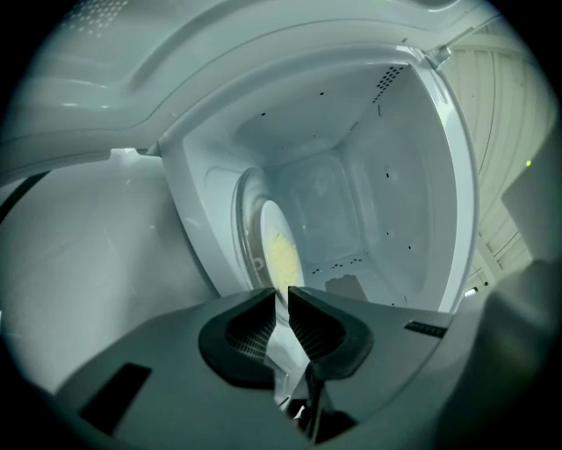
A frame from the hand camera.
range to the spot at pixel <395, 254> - 18.6 cm
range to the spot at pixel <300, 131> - 15.2 cm
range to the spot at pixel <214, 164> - 10.2 cm
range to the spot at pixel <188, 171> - 7.9 cm
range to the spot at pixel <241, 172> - 14.3 cm
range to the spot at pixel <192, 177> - 8.0 cm
